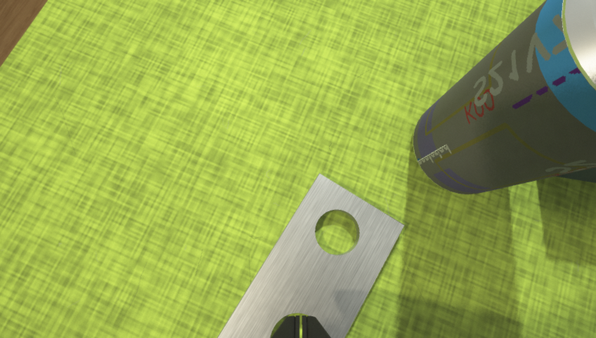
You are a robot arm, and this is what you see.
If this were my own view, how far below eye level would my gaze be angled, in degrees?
77

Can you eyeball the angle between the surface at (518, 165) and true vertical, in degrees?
0

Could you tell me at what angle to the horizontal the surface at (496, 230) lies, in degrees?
0

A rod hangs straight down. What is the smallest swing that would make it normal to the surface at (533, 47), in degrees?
90

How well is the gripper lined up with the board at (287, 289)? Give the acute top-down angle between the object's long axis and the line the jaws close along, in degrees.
58

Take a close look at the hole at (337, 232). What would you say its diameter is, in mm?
27

